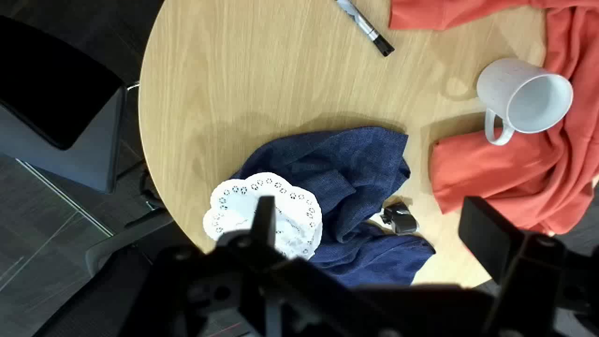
Estimate depth: the surface at 186,178. Report lengths in cm.
71.4 cm.
Which has the lower depth value, the surface at 508,187 or the surface at 79,144?
The surface at 508,187.
What's the camera depth reading for the surface at 281,35 (cm)?
57.4 cm.
So how far away from us is the surface at 582,194 in this picture (cm)?
62.8 cm.
how far past the surface at 452,162 is the surface at 124,250, depth-wise
Report lengths in cm.
49.9 cm.
Between the surface at 79,144 and the surface at 281,35, how far is it (cm)?
80.0 cm.
How much is the distance from the surface at 452,162 to the surface at 124,250 (cm)?
103.0 cm.
